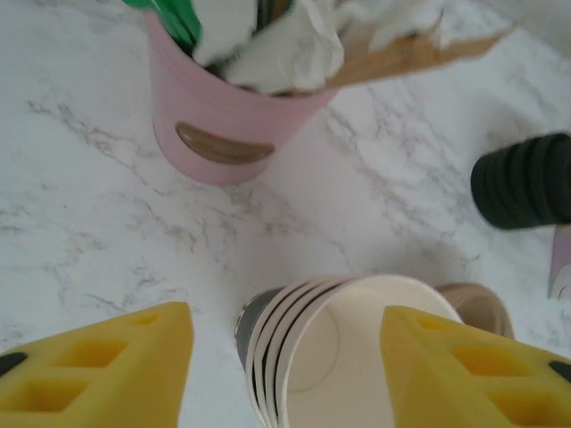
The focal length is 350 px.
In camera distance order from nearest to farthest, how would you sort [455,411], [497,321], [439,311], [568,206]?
[455,411] < [439,311] < [497,321] < [568,206]

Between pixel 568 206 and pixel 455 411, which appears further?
pixel 568 206

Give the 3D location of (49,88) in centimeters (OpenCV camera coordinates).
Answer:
(-17.7, -9.4, 25.9)

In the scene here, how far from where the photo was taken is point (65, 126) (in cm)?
25.8

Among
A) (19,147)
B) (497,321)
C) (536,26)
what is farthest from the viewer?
(536,26)

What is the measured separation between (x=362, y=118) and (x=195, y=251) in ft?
0.665

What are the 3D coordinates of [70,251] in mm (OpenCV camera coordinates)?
(-153, 26, 247)

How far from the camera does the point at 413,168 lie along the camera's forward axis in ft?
1.158

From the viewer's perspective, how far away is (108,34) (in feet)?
0.912

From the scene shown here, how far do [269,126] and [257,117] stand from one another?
0.014m

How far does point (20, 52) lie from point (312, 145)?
0.238 meters

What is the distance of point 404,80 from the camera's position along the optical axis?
1.205ft

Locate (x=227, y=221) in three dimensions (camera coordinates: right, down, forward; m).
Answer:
(-0.047, 0.006, 0.286)

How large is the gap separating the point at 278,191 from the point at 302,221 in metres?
0.034

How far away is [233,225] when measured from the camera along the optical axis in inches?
11.27

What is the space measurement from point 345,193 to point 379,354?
17.1 cm

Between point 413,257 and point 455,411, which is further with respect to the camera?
point 413,257

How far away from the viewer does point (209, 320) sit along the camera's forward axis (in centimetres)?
27.0

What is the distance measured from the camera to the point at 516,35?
436 millimetres

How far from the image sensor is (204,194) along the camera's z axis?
0.929ft

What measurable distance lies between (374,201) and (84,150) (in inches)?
9.77

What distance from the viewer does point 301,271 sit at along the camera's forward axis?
299 millimetres

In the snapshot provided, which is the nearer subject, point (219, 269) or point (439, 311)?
point (439, 311)
